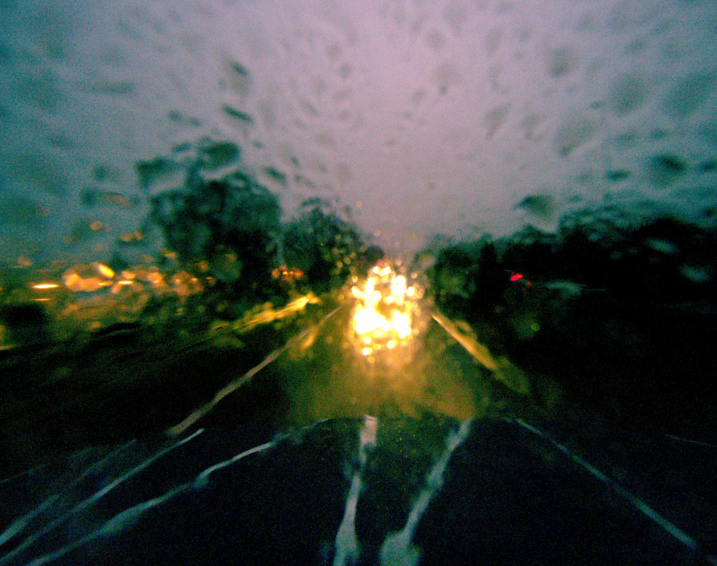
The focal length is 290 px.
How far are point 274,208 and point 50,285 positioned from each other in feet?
131

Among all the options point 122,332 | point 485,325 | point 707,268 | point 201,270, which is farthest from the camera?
point 122,332

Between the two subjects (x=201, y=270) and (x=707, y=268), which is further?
(x=707, y=268)

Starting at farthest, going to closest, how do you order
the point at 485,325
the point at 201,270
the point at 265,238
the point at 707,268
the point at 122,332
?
1. the point at 122,332
2. the point at 707,268
3. the point at 201,270
4. the point at 265,238
5. the point at 485,325

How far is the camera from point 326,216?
22554 mm

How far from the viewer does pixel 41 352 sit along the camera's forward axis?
1259cm

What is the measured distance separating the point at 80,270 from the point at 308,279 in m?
33.5

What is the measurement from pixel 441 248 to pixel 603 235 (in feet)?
22.6

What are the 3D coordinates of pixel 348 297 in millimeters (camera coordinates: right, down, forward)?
(-652, 939, 18362)

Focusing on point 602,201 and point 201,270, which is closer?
point 201,270

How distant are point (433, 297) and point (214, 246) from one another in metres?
10.9

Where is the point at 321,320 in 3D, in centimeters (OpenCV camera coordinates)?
(-134, 135, 1053)

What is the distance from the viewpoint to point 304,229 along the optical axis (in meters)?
22.1

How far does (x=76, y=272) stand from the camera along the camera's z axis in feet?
122

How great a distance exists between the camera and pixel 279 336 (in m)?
8.21

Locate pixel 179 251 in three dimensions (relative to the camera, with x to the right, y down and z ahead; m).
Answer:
(-5.88, -1.03, 9.75)

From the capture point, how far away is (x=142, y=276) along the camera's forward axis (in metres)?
46.6

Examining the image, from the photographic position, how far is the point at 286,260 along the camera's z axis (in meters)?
23.5

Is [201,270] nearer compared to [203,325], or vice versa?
[201,270]

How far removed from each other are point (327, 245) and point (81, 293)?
118ft

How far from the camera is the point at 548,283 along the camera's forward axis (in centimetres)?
2482

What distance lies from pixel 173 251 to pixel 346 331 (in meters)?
6.62

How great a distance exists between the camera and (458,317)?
29.7ft
